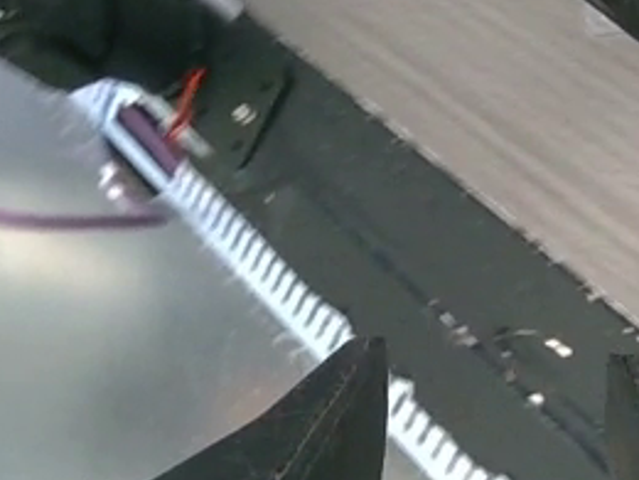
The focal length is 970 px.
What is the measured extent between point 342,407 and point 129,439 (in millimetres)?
567

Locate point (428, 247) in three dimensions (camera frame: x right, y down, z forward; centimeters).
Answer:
(5.7, 0.4, 49.5)

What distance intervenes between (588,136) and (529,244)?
59 millimetres

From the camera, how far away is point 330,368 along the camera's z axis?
12.6 cm

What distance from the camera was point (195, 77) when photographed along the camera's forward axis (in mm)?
617

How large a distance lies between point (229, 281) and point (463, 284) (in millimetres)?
172

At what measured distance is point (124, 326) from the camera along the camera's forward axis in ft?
2.19

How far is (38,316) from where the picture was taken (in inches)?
29.06

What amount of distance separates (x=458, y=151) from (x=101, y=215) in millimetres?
297

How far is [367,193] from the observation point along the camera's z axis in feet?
1.72

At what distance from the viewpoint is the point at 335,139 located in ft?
1.79

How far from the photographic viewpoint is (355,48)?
21.27 inches

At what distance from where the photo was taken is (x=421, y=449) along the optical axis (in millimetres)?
489

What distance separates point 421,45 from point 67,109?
31.8 cm

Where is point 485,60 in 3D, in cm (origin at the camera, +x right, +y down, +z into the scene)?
(8.3, -9.0, 47.7)

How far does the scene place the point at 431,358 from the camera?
48.7 cm

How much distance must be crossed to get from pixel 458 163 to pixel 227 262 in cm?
17.6

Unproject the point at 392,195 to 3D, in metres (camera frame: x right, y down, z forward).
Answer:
(0.039, -0.023, 0.514)
